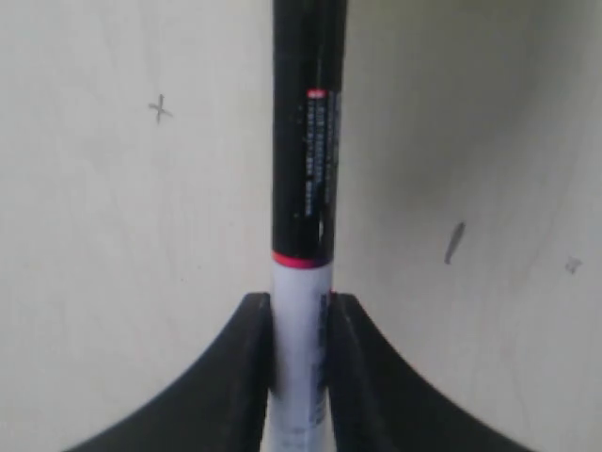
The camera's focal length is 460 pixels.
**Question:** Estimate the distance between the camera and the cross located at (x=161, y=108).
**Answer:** 156 mm, roughly.

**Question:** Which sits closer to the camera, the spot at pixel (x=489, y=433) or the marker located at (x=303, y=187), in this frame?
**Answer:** the spot at pixel (x=489, y=433)

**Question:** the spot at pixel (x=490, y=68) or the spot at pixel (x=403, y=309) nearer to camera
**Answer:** The spot at pixel (x=490, y=68), it seems.

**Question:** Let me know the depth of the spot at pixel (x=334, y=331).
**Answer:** Maybe 99 mm.

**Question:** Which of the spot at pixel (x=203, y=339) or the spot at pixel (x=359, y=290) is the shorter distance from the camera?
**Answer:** The spot at pixel (x=359, y=290) is nearer.

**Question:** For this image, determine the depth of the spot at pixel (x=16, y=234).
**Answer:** About 189 mm from the camera.

